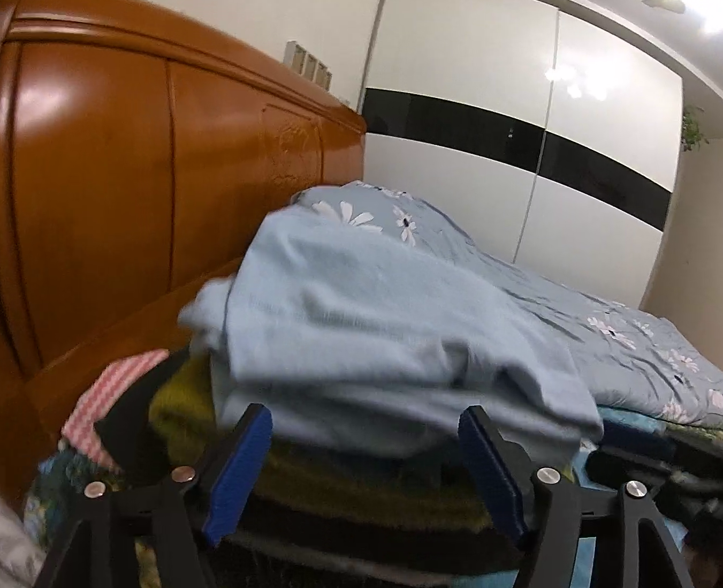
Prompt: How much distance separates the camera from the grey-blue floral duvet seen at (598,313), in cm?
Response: 114.6 centimeters.

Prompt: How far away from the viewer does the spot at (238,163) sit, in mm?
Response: 578 millimeters.

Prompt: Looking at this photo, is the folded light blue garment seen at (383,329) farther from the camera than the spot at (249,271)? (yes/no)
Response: No.

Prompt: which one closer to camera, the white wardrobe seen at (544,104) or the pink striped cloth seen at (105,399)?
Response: The pink striped cloth.

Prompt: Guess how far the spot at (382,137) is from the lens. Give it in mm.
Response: 1772 millimeters.

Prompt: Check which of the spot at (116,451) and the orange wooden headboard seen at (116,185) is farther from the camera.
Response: The orange wooden headboard seen at (116,185).

